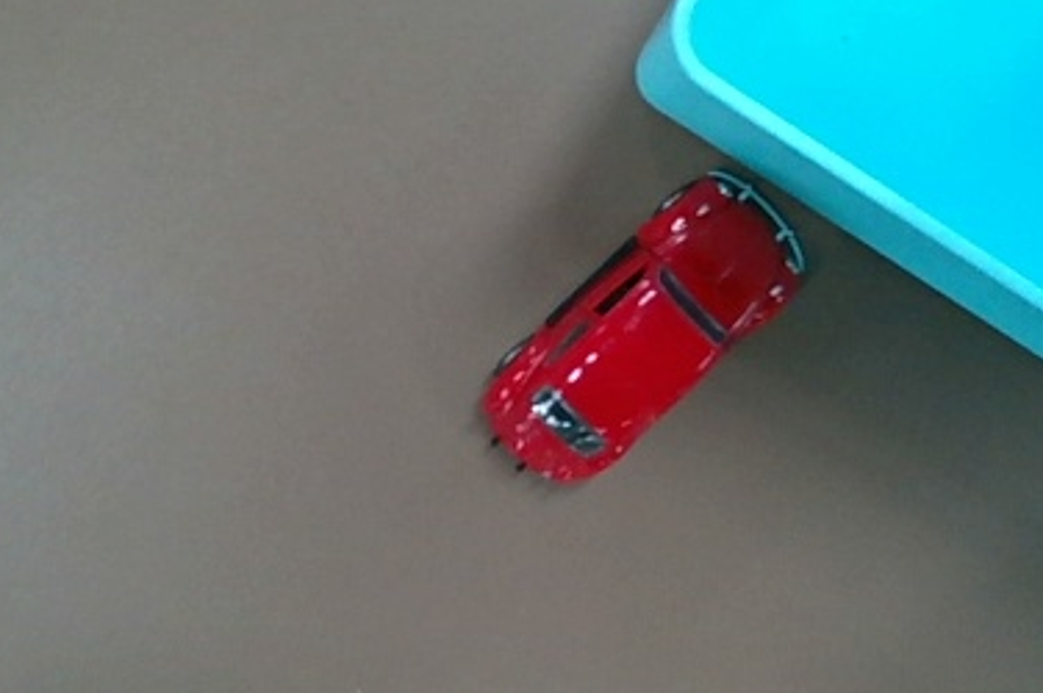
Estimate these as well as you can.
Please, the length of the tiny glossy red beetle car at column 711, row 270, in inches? around 4.4in
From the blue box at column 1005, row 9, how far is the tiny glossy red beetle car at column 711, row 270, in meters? My estimate is 0.129m.
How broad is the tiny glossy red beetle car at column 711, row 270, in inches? 1.8in or so.
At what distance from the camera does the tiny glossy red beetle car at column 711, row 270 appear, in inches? Approximately 12.5in.
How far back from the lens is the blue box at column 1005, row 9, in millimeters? Looks like 335mm.
